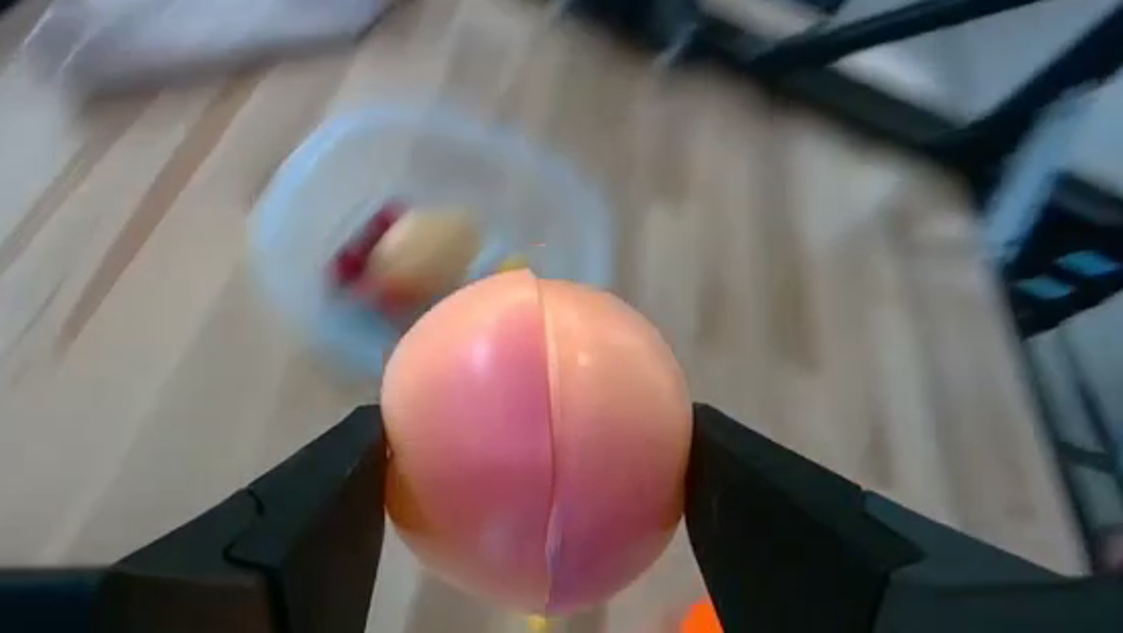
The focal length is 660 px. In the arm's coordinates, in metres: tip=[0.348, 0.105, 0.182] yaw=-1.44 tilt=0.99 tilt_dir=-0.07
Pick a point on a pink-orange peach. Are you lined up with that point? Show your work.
Pink-orange peach: pixel (536, 408)
Spot straight below the gripper: (545, 441)
Gap right in the picture ≈ -0.009 m
Gap up in the picture ≈ -0.004 m
Picture right, in the arm's axes = (cos(yaw), sin(yaw)) = (cos(-1.44), sin(-1.44)) = (0.130, -0.991)
Picture up, in the arm's axes = (-sin(yaw), cos(yaw)) = (0.991, 0.130)
Move = gap right × picture right + gap up × picture up = -0.009 × (0.130, -0.991) + (-0.004) × (0.991, 0.130) = (-0.005, 0.008) m
Goal = tip + move = (0.348, 0.105) + (-0.005, 0.008) = (0.343, 0.113) m
Distance to move = √((-0.005)² + 0.008²) = 0.009 m
Lined up (within 0.02 m)? 0.009 < 0.02, so yes
